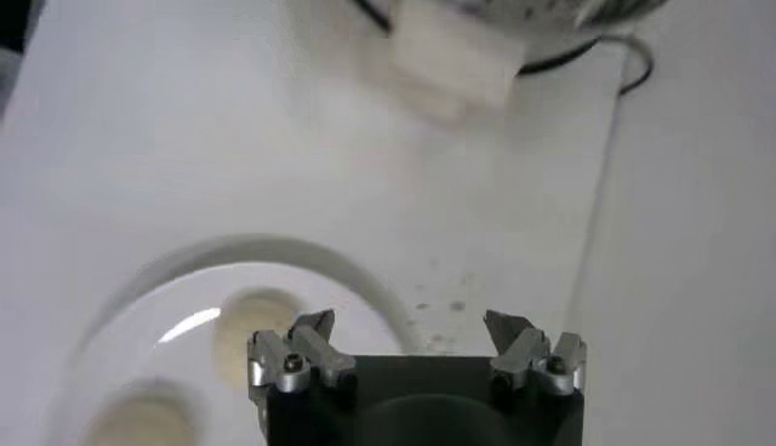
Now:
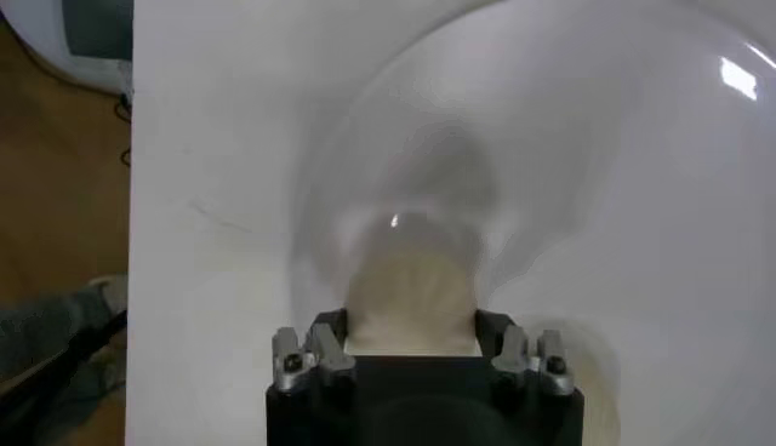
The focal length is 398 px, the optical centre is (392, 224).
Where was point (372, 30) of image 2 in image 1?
[176, 250]
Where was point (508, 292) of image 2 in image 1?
[253, 431]
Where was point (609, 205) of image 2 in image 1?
hidden
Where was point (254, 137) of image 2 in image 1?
[71, 313]
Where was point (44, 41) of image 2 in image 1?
out of view
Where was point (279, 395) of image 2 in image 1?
on the gripper
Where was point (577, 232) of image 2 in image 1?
hidden
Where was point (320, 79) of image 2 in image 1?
[133, 277]
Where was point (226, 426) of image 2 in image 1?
out of view
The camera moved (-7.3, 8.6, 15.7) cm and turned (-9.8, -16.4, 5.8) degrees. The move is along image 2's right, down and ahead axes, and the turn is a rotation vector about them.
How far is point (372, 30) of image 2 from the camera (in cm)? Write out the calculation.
Same point in image 1: (176, 250)
Lens distortion: small
Without the rotation = (176, 250) rotated by (9.8, 16.4, -5.8) degrees = (307, 196)
Parallax in y = 196 − 30 = 166 px
Pixels from centre = 196 − 224 = -28 px
Depth = (focal length × move down − pixels from centre × move ahead) ÷ parallax = (398 × 8.6 − (-28) × 15.7) ÷ 166 = (3422.8 − (-439.6)) ÷ 166 = 3862.4 ÷ 166 = 23.3 cm
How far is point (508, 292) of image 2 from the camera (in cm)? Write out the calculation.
Same point in image 1: (253, 431)
Lens distortion: small
Without the rotation = (253, 431) rotated by (9.8, 16.4, -5.8) degrees = (393, 349)
Parallax in x = 393 − 508 = -115 px
Pixels from centre = 393 − 392 = 1 px
Depth = (focal length × move right − pixels from centre × move ahead) ÷ parallax = (398 × (-7.3) − 1 × 15.7) ÷ (-115) = (-2905.4 − 15.7) ÷ (-115) = -2921.1 ÷ (-115) = 25.4 cm
